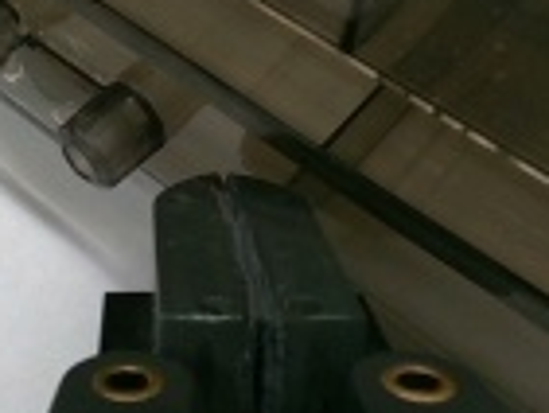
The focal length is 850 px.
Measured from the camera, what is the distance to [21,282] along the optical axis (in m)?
0.117

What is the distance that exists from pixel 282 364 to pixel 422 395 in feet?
0.039

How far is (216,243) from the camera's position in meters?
0.085

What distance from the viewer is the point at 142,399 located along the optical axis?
0.064 m

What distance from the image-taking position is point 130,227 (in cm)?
12.3

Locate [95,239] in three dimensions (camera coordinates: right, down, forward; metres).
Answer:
(-0.026, 0.005, 0.122)

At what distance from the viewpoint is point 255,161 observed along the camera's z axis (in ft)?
0.306

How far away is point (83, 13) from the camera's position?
0.094 m

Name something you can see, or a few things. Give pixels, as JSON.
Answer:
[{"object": "clear barrel-shaped latch", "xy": [48, 87]}]

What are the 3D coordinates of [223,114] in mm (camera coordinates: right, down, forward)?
(-6, -10, 91)

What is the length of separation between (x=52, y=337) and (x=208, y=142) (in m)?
0.038

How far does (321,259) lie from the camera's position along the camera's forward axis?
0.267ft

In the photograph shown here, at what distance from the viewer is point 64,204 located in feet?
0.409
